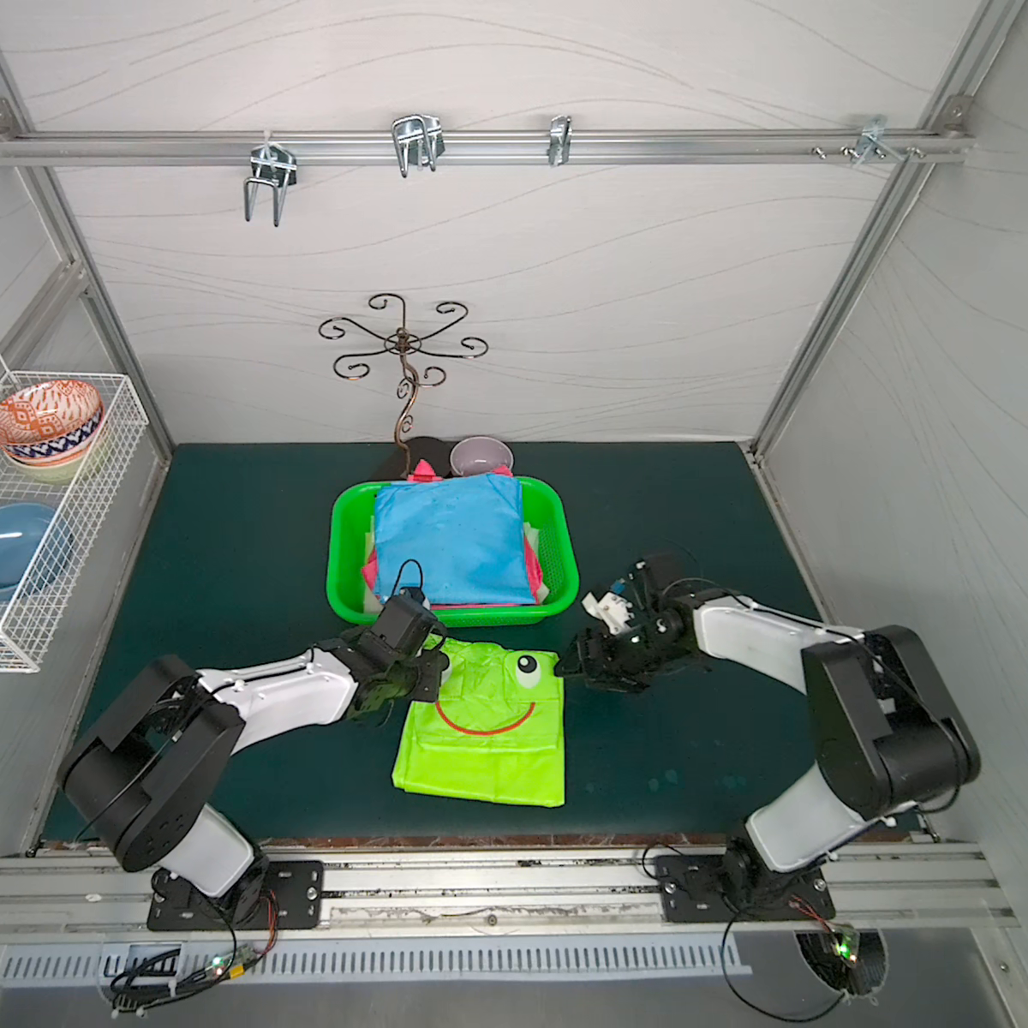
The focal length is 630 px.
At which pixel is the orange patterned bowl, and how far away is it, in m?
(45, 422), 0.750 m
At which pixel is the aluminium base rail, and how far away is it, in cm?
(366, 887), 76.7 cm
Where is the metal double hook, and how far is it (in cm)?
(277, 166), 79.7 cm
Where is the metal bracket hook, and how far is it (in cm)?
(871, 141), 77.8 cm
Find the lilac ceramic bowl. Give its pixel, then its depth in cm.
(469, 456), 115.3 cm
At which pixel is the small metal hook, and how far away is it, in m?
(559, 147), 0.793 m
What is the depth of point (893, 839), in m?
0.80
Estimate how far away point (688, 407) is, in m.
1.20
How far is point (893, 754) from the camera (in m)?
0.47
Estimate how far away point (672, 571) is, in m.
0.79
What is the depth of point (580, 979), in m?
0.71
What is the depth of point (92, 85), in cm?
78.6
